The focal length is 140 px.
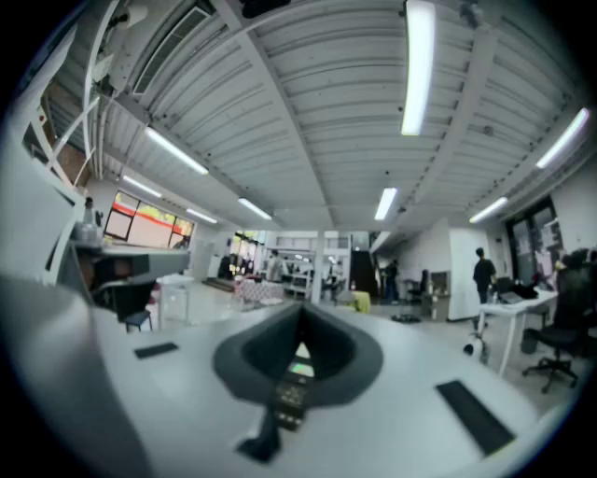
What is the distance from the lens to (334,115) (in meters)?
1.378

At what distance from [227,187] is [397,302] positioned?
6.030m

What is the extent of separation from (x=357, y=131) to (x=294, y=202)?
2378mm

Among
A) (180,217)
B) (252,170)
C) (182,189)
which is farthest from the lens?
(180,217)

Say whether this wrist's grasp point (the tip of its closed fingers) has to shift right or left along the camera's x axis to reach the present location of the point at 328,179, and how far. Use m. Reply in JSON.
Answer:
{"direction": "right", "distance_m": 0.523}

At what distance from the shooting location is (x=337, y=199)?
329.6cm

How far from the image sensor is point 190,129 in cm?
151.6

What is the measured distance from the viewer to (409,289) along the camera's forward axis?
4.010 metres

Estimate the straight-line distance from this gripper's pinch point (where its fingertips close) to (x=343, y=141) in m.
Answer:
2.217

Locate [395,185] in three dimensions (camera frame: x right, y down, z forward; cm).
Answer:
(187.2, -99.6, 242.8)

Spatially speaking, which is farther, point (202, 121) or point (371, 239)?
point (371, 239)

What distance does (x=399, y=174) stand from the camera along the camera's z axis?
2122mm

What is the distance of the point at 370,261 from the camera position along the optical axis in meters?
6.821

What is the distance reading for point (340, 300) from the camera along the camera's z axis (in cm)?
295.1

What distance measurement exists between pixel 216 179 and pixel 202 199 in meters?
1.781

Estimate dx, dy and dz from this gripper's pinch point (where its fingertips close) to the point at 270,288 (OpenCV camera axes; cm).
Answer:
(-67.4, 109.5, 279.0)

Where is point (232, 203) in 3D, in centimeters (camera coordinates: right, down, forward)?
(-212.3, -97.5, 397.0)

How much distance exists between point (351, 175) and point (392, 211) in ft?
6.334

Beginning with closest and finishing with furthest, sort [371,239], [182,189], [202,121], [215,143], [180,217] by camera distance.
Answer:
[202,121], [215,143], [182,189], [180,217], [371,239]

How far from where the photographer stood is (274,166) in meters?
2.415

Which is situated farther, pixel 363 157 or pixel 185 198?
pixel 185 198

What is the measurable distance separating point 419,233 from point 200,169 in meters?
6.466

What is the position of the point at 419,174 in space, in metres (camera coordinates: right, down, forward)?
(2.102, -1.097, 1.980)

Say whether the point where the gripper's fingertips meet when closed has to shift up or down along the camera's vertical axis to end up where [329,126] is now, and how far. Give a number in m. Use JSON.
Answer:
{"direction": "up", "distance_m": 1.462}

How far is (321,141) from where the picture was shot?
1792 millimetres

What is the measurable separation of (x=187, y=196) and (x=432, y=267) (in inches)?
311.83

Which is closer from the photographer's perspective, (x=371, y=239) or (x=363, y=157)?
(x=363, y=157)
